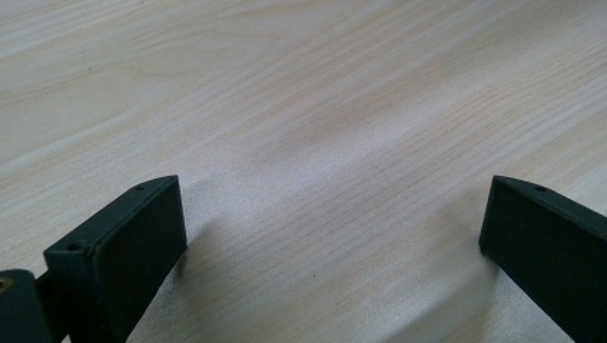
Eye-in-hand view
Of the spot at pixel (371, 85) and the spot at pixel (540, 327), the more remote from the camera is the spot at pixel (371, 85).
The camera sees the spot at pixel (538, 257) at a depth of 66 millimeters.
Depth-wise, of the spot at pixel (68, 22) and the spot at pixel (292, 189), the nearer is the spot at pixel (292, 189).
Given the spot at pixel (342, 65) and the spot at pixel (151, 216), the farther one from the lens is the spot at pixel (342, 65).
The distance separating the spot at pixel (538, 257) and the spot at pixel (151, 216) is roughly 88 millimeters.
